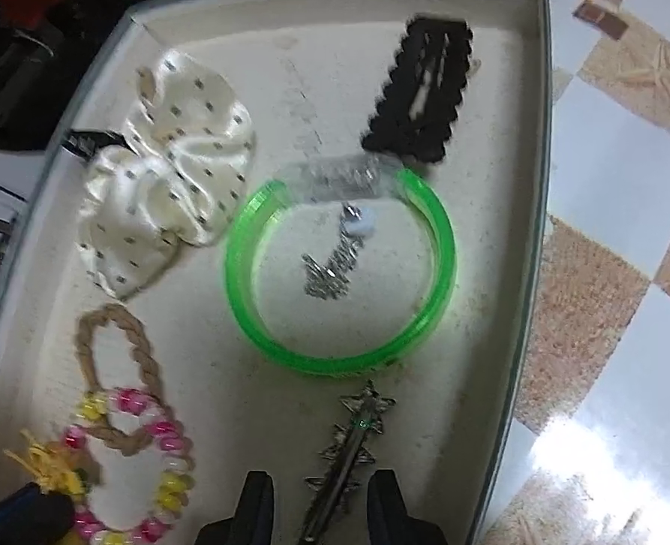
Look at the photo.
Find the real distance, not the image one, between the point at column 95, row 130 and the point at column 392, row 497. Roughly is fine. 20 centimeters
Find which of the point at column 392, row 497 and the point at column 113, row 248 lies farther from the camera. The point at column 113, row 248
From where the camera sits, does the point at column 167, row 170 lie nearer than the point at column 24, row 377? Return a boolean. True
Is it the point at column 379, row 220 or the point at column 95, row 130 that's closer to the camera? The point at column 379, row 220
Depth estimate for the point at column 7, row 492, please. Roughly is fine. 17 centimeters
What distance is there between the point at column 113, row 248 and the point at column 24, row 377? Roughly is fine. 9 centimeters
